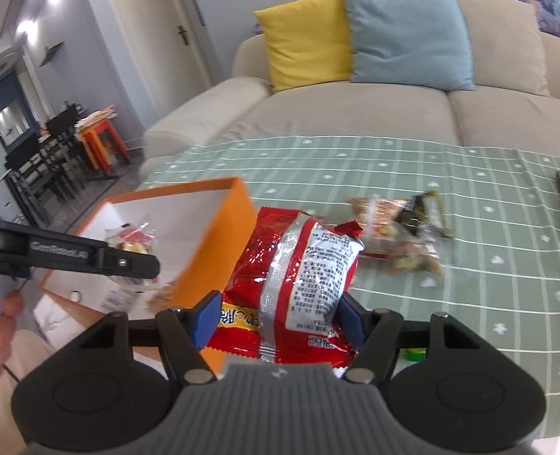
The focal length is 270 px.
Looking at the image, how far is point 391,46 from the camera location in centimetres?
71.3

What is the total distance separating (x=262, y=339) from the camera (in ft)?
0.408

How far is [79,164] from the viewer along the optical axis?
8.499 ft

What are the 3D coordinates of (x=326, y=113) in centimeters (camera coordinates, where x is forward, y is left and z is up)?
(69.8, -12.5, 30.9)

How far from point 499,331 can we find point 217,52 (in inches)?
70.65

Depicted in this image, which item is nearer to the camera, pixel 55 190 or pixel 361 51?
pixel 361 51

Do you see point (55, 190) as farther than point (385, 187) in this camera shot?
Yes

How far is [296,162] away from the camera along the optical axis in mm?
563

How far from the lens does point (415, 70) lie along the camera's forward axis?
704 millimetres

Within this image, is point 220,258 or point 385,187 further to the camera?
point 385,187

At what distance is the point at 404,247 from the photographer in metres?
0.282

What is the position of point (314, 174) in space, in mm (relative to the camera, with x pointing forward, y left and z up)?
(509, -64, 100)

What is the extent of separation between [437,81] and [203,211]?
2.657 feet

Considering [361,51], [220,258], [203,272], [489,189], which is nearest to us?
[203,272]

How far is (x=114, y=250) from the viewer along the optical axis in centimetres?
15.1

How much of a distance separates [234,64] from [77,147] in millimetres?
2206

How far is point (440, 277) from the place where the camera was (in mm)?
280

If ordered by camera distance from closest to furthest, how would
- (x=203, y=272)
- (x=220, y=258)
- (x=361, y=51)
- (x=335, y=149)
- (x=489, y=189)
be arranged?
(x=203, y=272) < (x=220, y=258) < (x=489, y=189) < (x=335, y=149) < (x=361, y=51)

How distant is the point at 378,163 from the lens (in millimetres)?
483

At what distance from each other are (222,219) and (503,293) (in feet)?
1.100

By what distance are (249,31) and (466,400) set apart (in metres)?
1.633

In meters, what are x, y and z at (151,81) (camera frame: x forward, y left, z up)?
(2.070, 1.174, 1.346)

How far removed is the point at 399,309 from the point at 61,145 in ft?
10.492
